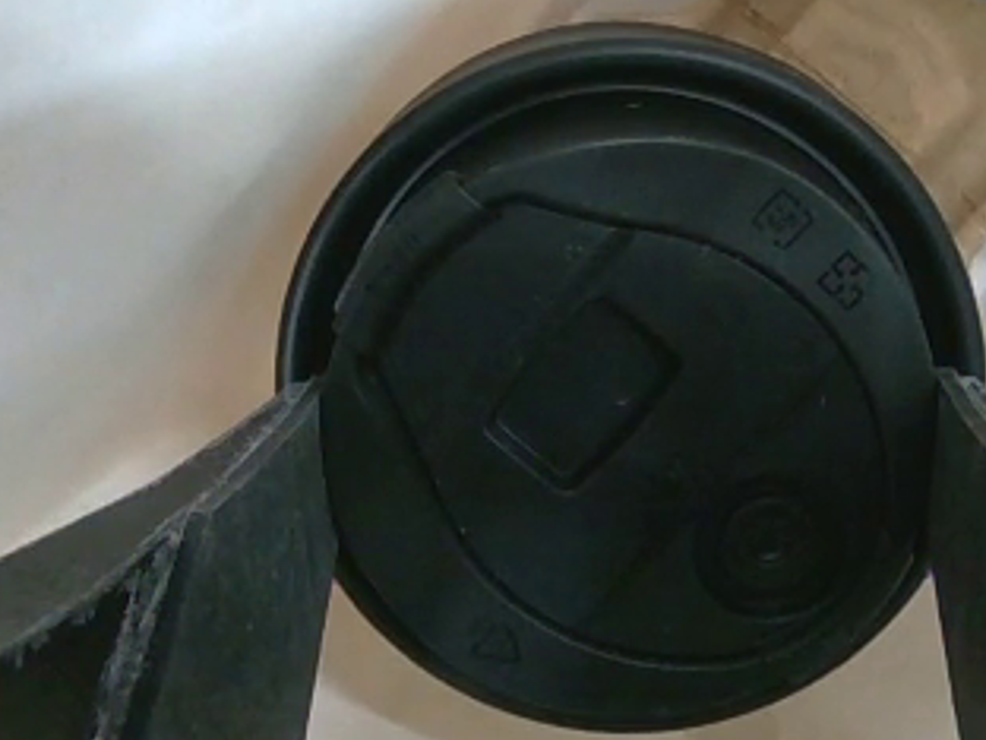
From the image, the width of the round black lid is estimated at 7.7cm.
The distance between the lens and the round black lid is 14.2cm.
